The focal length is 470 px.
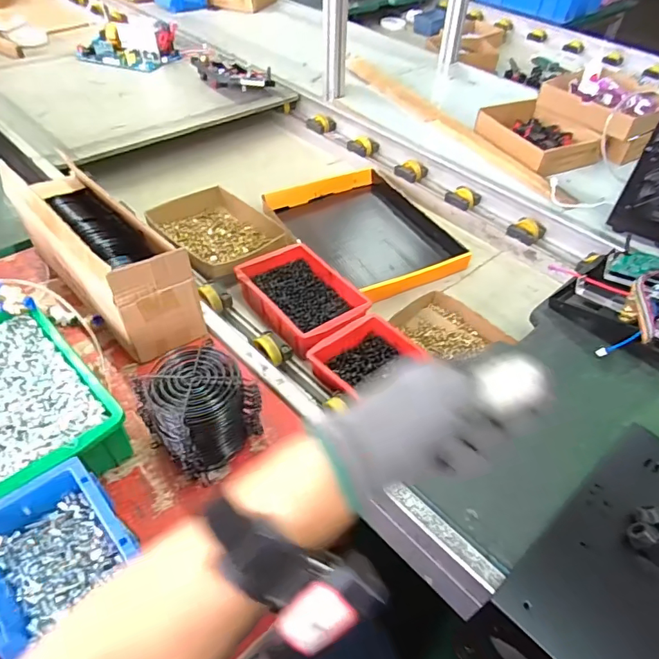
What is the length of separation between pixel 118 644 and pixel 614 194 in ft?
3.299

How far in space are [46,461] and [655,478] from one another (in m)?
0.614

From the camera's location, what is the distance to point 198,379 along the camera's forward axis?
0.468 metres

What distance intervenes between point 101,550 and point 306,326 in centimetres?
41.0

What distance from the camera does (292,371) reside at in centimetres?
66.4

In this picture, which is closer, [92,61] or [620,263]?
[620,263]

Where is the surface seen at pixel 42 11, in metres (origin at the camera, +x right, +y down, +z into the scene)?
(-0.963, -1.063, 1.772)

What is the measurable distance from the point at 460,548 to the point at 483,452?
0.678ft

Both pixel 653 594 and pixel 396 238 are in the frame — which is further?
pixel 396 238

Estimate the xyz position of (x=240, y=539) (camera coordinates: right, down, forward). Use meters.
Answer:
(-0.046, 0.112, 0.243)

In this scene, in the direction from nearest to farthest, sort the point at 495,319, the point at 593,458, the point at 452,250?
the point at 593,458 → the point at 495,319 → the point at 452,250

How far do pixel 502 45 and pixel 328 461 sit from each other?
77.26 inches

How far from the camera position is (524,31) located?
5.796 ft

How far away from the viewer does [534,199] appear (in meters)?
0.905

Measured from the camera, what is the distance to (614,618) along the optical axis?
0.378 metres

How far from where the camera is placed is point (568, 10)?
1.717 metres

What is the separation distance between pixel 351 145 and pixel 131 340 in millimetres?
731

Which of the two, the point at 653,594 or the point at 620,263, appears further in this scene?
the point at 620,263

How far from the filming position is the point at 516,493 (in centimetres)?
47.1

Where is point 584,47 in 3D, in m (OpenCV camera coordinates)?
(0.831, -0.904, 1.598)

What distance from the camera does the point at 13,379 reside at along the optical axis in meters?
0.523

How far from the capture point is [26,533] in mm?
423

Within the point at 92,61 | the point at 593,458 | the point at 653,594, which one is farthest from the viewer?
the point at 92,61
